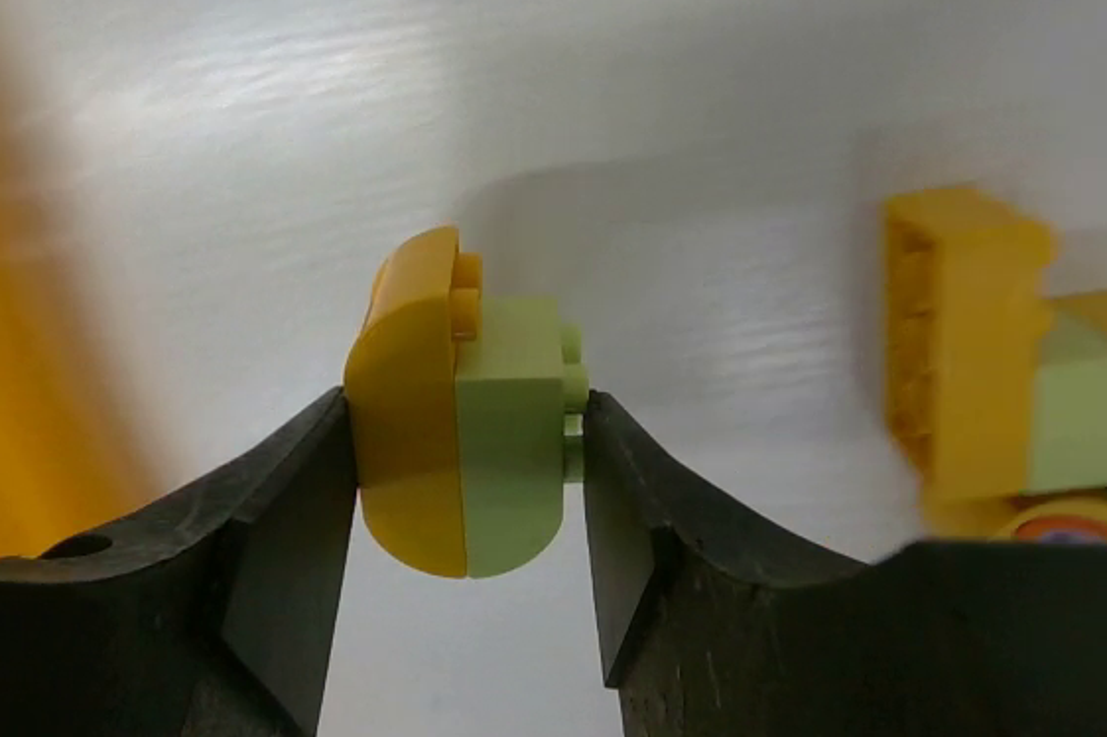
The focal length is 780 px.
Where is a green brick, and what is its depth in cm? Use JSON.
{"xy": [1070, 434], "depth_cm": 15.8}
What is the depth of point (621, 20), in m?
0.163
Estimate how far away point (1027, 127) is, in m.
0.165
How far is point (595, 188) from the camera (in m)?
0.177
